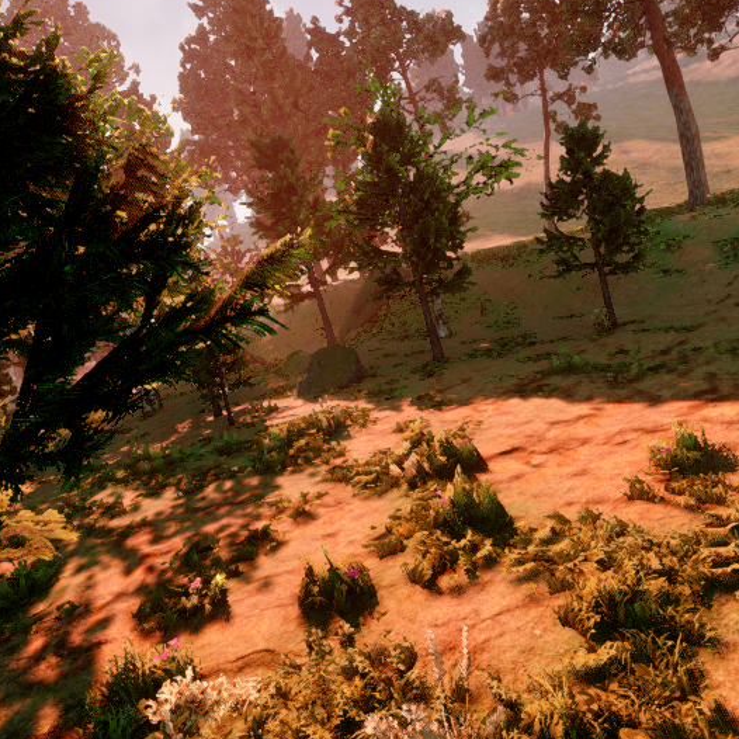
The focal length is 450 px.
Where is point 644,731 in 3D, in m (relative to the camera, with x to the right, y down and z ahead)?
(1.33, 1.75, 2.36)

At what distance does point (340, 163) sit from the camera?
47.8 meters

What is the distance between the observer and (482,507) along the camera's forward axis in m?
4.73

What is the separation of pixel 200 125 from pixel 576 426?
174 feet

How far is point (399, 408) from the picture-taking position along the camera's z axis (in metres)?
10.7

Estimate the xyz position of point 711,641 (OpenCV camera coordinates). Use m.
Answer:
(2.01, 1.59, 2.84)

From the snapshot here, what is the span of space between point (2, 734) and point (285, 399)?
1250cm

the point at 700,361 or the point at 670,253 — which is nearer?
the point at 700,361

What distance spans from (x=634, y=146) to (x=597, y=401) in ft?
218

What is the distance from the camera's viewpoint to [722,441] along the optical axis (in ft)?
16.9

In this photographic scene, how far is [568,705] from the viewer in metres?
2.47

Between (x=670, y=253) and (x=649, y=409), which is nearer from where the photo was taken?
(x=649, y=409)

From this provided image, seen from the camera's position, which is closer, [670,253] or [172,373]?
[172,373]

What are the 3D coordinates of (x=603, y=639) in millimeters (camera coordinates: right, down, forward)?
(1493, 1719, 3059)

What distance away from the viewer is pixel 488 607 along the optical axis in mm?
3623

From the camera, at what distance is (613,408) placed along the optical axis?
7.14 m

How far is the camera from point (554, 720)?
8.19 feet

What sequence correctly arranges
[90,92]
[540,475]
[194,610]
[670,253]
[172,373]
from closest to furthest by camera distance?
1. [172,373]
2. [90,92]
3. [194,610]
4. [540,475]
5. [670,253]

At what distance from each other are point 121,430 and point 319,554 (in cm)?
1475

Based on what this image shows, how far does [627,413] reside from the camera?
22.2 ft

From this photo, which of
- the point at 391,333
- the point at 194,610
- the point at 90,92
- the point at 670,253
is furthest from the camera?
the point at 391,333

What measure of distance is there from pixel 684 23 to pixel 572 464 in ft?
144

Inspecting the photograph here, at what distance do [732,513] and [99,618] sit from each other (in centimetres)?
610
